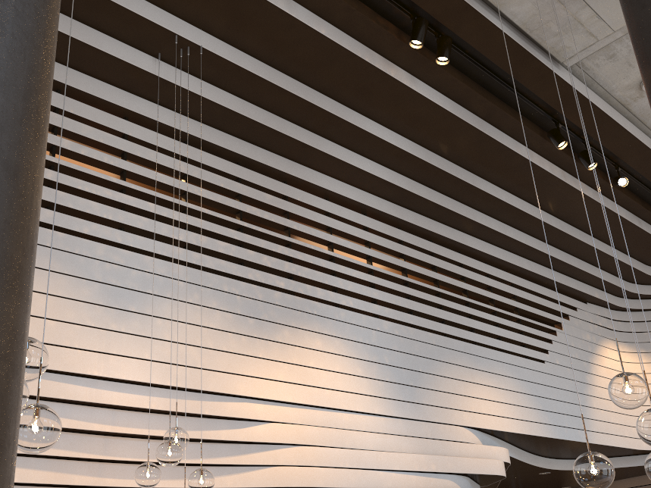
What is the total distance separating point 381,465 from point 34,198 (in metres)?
5.77

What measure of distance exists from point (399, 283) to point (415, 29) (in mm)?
2887

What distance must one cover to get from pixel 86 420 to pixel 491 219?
5.87 metres

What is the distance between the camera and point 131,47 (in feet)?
18.3

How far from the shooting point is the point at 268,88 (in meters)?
6.19

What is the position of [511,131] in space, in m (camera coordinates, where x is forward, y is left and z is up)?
(7.73, -2.10, 1.26)

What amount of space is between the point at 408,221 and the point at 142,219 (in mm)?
3532

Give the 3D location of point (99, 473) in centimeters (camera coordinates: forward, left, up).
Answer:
(467, 163, -166)

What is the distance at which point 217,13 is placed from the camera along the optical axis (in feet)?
18.4

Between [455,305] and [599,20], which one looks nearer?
[599,20]

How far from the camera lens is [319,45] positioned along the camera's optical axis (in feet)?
19.7

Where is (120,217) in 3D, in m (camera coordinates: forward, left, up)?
(5.27, 1.62, 0.21)

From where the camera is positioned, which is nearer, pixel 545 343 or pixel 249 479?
pixel 249 479

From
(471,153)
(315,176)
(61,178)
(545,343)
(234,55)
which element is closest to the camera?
(61,178)

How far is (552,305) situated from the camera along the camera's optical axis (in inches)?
397

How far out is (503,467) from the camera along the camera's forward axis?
24.8ft

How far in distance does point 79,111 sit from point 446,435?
487 centimetres

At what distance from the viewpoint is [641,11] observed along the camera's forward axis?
496 centimetres

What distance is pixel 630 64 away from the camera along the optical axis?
7.16 m

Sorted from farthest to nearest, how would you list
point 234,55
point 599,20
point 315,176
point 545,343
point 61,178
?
1. point 545,343
2. point 315,176
3. point 599,20
4. point 234,55
5. point 61,178

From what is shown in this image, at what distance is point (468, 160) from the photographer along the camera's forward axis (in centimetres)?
787

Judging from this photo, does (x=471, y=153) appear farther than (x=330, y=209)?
Yes

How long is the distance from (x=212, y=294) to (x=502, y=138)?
3906mm
